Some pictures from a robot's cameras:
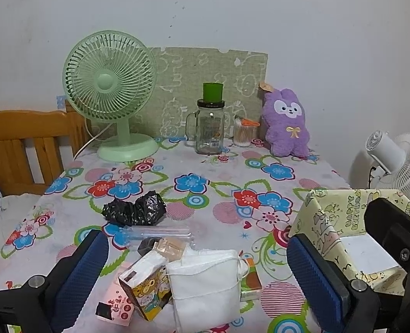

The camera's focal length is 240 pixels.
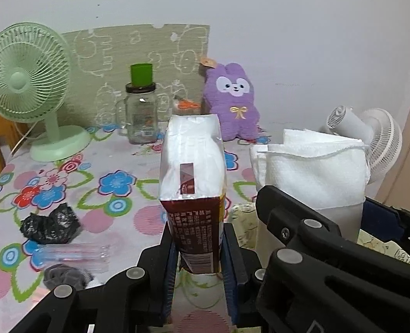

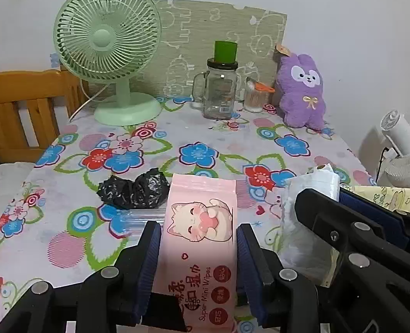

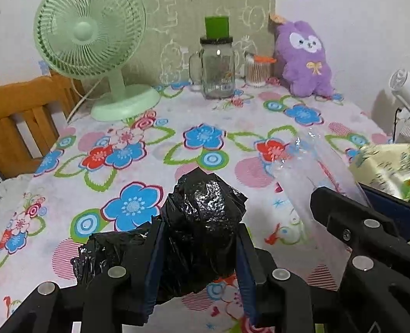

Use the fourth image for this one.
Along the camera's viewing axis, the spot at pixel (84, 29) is 31.6cm out.
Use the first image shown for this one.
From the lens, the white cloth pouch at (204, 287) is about 21.1cm away.
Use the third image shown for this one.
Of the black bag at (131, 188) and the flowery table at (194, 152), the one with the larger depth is the flowery table.
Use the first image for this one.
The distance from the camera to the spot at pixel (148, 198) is 36.7cm.
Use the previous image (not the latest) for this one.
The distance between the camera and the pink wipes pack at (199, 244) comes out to 11.5cm.
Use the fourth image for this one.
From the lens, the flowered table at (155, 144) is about 40.7cm away.
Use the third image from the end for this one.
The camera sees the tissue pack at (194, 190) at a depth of 7.8cm.
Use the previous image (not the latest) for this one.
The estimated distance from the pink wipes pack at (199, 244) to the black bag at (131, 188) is 23.3cm.
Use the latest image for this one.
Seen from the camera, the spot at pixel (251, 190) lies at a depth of 31.0cm.
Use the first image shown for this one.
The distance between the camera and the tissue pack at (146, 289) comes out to 20.3cm.
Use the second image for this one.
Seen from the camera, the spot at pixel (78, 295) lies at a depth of 6.3cm.
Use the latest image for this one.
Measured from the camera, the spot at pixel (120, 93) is 51.5cm away.
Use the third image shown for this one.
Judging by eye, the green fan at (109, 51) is 37.8cm from the camera.
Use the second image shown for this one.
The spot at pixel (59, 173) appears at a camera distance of 44.1cm.
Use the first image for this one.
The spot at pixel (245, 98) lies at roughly 73.0cm from the camera.
